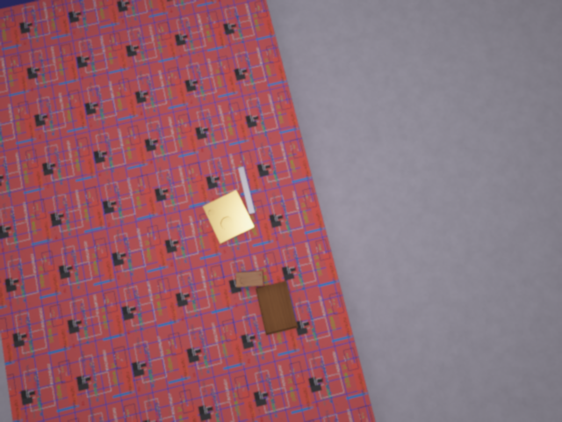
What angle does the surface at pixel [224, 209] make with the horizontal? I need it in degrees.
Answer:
Approximately 0°
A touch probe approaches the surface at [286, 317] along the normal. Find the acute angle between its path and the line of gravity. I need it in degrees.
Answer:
Approximately 0°
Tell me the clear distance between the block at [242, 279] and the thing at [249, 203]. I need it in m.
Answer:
Approximately 0.178 meters
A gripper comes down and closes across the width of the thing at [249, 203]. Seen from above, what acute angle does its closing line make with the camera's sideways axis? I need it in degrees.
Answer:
Approximately 14°
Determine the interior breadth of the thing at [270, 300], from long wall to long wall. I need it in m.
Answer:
Approximately 0.096 meters
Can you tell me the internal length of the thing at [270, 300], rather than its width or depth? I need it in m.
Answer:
Approximately 0.139 meters
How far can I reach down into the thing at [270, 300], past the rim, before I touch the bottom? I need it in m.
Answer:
Approximately 0.023 meters
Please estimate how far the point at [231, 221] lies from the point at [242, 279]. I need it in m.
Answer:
Approximately 0.187 meters
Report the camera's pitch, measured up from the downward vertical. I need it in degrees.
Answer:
Approximately 7°
